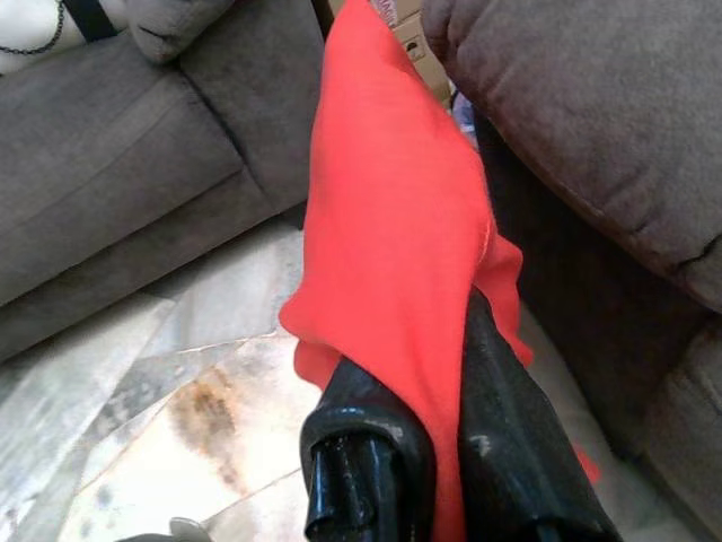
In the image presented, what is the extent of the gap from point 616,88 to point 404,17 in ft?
2.853

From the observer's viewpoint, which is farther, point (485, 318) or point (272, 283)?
point (272, 283)

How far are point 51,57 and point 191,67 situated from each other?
0.412 m

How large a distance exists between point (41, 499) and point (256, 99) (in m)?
0.785

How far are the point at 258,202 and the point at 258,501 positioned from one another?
51.9 centimetres

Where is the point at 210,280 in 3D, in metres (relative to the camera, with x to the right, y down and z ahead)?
(-0.324, 0.030, 0.992)

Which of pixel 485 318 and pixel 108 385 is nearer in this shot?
pixel 485 318

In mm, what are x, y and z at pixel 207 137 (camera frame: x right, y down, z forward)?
(-249, -212, 745)

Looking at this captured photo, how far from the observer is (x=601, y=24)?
16.9cm

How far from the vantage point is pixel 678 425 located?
263mm

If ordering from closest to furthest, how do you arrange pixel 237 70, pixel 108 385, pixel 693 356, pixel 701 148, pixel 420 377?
pixel 420 377 < pixel 701 148 < pixel 693 356 < pixel 237 70 < pixel 108 385

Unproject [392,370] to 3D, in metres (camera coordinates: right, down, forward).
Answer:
(0.004, 0.014, 0.062)

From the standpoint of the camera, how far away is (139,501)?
73.0cm

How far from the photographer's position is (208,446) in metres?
0.749

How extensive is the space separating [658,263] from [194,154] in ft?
2.348

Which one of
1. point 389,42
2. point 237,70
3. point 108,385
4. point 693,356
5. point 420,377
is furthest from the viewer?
point 108,385

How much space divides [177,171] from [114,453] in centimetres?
50.8

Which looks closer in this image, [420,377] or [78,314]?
[420,377]

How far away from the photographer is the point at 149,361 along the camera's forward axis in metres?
0.907

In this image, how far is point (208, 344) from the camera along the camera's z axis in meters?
0.882

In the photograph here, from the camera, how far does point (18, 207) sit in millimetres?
720

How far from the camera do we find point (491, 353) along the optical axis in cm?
6.2

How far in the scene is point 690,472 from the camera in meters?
0.275
